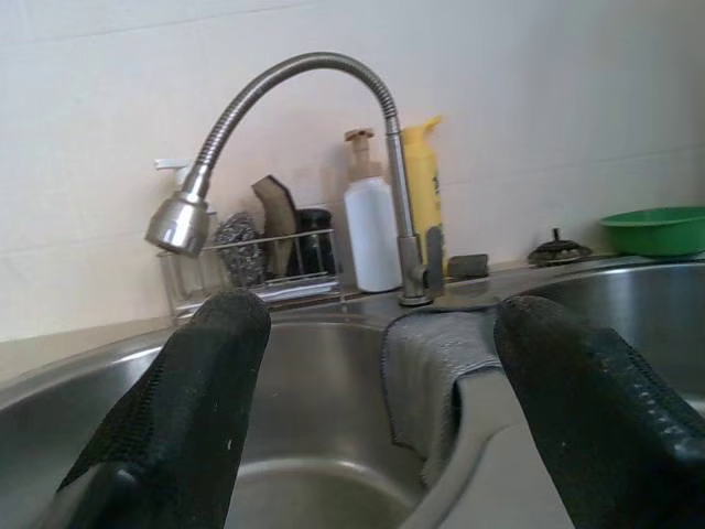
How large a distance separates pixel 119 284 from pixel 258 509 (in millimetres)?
332

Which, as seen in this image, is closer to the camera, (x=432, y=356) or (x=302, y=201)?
(x=432, y=356)

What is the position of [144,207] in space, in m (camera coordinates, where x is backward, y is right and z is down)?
(-0.567, -0.267, -0.071)

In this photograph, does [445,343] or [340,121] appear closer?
[445,343]

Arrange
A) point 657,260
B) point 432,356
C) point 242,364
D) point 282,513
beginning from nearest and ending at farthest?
1. point 242,364
2. point 432,356
3. point 282,513
4. point 657,260

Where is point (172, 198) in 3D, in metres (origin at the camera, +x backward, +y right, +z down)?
(-0.332, -0.135, -0.048)

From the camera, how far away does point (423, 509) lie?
0.612 feet

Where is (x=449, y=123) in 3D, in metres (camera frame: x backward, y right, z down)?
(-0.573, 0.121, -0.179)

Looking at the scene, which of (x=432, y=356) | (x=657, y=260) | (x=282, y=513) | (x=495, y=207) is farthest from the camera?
(x=495, y=207)

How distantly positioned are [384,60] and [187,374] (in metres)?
0.565

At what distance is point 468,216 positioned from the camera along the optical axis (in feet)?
1.952

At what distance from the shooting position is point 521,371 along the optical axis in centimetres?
9.1

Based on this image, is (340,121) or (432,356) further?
(340,121)

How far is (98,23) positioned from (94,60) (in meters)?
0.043

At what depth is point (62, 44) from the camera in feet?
1.762

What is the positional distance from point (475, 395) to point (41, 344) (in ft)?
1.740

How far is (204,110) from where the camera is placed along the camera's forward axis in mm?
556

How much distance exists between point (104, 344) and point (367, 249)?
323mm

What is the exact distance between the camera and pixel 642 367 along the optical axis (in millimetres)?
66

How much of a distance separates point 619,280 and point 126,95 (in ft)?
2.055

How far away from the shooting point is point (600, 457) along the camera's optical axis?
0.219 ft

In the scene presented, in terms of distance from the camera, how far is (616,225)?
1.796 feet

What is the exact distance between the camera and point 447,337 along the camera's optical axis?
36.8 centimetres
